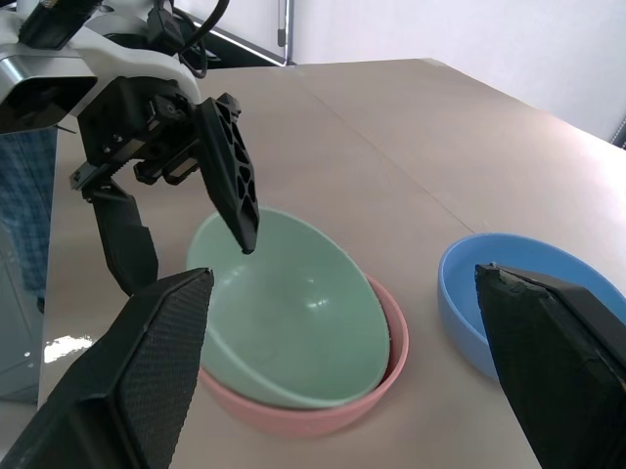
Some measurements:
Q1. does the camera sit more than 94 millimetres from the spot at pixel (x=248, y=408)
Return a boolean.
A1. true

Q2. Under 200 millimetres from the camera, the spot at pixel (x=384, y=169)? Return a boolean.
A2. false

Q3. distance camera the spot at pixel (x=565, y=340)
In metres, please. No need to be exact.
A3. 0.06 metres

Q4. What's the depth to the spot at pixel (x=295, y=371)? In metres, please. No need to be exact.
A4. 0.24 metres

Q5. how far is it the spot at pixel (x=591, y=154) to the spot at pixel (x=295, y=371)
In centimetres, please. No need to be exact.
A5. 58 centimetres

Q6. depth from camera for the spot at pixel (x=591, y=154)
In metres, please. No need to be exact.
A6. 0.57 metres

